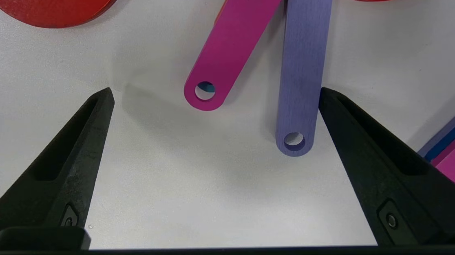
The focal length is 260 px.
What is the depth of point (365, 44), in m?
0.125
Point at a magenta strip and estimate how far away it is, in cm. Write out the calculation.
Location: (241, 31)
Edges: (215, 18), (258, 41)
Size in the image = sqrt((258 - 215)^2 + (41 - 18)^2) = 49 px
Actual size ≈ 2.1 cm
Depth = focal length * actual size / size in the image = 260 * 2.1 / 49 = 11.1 cm
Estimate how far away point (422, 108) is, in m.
0.135
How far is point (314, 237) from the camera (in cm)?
15.9
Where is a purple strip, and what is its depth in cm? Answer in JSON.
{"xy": [302, 64], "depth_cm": 12.2}
